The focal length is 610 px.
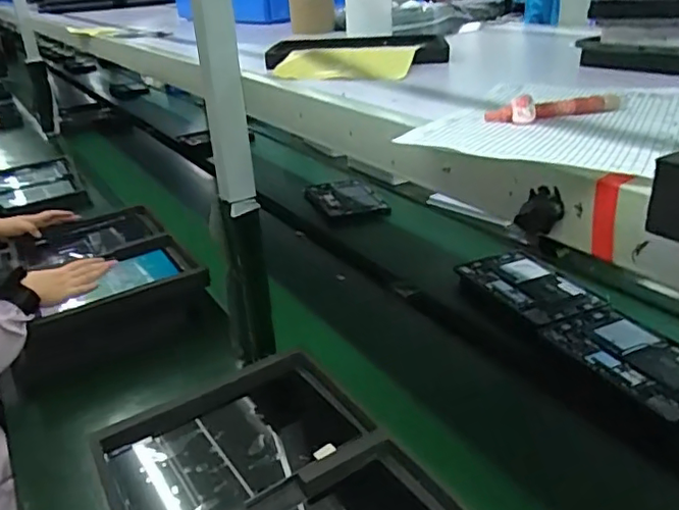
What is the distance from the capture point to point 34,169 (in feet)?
7.205

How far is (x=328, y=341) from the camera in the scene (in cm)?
106.0

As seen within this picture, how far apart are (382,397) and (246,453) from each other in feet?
1.044

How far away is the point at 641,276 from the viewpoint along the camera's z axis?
1178mm

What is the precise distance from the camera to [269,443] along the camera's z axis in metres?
0.734

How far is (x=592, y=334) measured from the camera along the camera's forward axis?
1.018 m

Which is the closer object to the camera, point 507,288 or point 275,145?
point 507,288

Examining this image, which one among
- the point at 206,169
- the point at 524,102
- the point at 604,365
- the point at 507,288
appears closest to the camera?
the point at 524,102

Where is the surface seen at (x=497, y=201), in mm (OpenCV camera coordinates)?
(116, -39, 446)

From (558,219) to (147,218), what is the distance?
1205 mm

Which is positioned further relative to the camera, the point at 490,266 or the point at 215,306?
the point at 490,266

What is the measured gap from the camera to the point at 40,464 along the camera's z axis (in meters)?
1.051

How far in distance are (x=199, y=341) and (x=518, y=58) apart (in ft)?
2.697

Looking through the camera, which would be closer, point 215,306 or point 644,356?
point 644,356

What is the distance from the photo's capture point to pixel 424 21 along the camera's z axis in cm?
143.4

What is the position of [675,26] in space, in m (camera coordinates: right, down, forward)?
(0.378, -0.258, 0.683)

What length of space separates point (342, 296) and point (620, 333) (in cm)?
54.9

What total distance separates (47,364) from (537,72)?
3.474 ft

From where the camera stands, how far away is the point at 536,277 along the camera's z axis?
1.212m

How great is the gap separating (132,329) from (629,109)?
2.822ft

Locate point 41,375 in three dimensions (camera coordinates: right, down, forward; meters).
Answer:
(-0.503, 0.204, 1.025)

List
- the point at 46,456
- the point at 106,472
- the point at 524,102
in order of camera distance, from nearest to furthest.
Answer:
the point at 524,102
the point at 106,472
the point at 46,456

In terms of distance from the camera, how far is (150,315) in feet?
3.525
